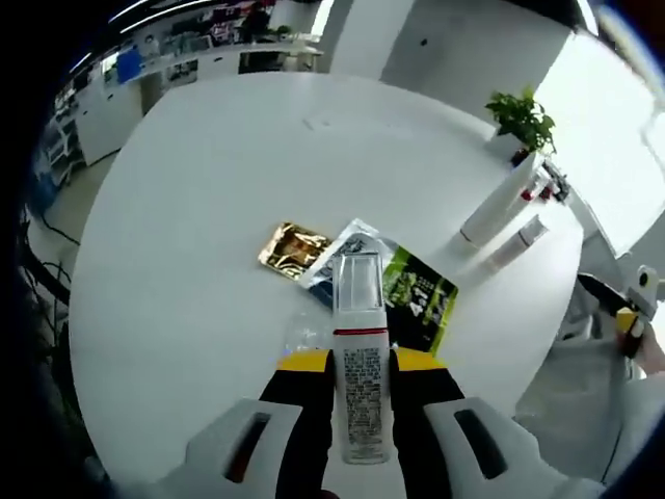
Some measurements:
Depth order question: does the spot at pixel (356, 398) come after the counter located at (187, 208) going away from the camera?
no
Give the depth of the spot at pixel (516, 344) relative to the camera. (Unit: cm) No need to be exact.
roughly 24cm
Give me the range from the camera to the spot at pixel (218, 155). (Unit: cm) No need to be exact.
roughly 27cm
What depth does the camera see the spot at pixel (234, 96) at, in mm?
roughly 411mm
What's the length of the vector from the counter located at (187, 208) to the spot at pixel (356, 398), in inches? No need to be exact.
roughly 11in
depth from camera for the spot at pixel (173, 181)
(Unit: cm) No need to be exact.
roughly 22cm
